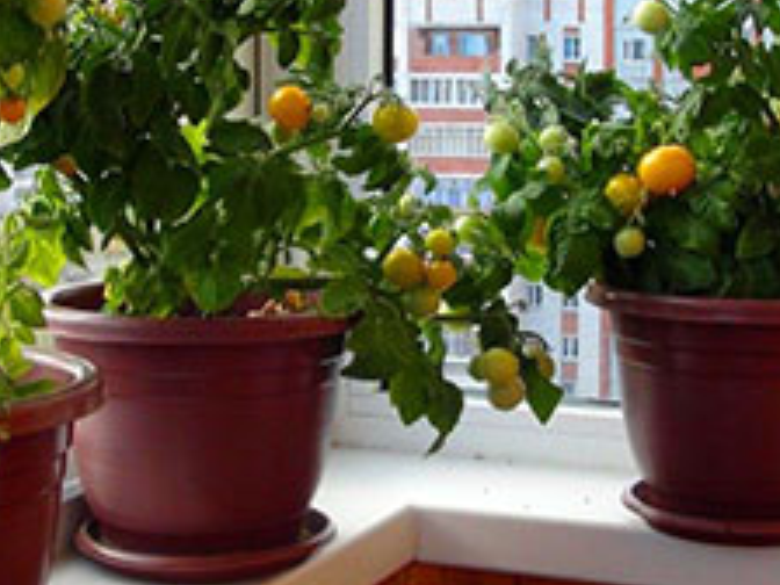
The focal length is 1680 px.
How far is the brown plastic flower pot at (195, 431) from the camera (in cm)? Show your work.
Opposite edges: (48, 339), (345, 339)
Physical size ≈ 23.7 cm
Size in pixels = 345 - 48 = 297 px
Distance from the camera = focal length · physical size / size in pixels = 1680 · 23.7 / 297 = 134.1 cm
